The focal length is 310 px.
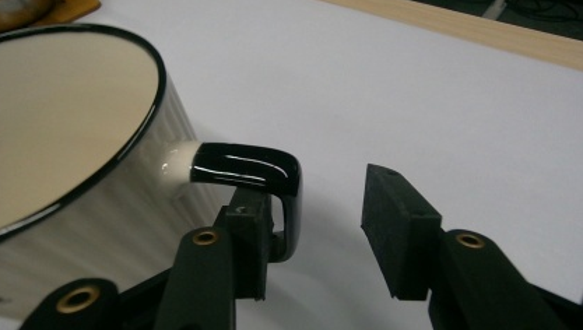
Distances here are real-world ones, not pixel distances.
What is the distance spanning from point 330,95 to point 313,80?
0.021 meters

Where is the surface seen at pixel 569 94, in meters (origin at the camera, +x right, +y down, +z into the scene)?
(0.190, -0.048, 0.208)

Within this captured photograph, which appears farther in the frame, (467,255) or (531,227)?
(531,227)

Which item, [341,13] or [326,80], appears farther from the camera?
[341,13]

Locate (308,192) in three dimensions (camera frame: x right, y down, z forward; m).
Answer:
(0.009, 0.015, 0.173)

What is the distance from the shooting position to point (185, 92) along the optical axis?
23.0 centimetres

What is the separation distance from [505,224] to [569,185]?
0.049m

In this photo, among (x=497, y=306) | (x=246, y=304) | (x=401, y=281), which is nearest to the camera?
(x=497, y=306)

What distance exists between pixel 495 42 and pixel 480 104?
0.121m

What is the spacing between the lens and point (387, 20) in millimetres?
276

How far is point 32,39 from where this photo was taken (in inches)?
4.03

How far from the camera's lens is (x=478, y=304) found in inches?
2.03

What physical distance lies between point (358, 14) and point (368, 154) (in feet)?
0.548

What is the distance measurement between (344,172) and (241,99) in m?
0.095

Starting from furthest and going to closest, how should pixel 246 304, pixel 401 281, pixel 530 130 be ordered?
pixel 530 130
pixel 246 304
pixel 401 281

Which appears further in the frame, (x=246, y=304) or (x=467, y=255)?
(x=246, y=304)

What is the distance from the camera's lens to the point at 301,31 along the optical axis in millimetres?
272

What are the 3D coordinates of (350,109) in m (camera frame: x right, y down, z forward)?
(0.040, -0.038, 0.210)

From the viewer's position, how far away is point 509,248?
148 mm

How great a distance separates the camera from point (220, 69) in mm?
246

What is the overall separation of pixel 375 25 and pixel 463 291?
26.5 cm

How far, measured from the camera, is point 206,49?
26.3 centimetres

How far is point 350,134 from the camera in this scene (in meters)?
0.197
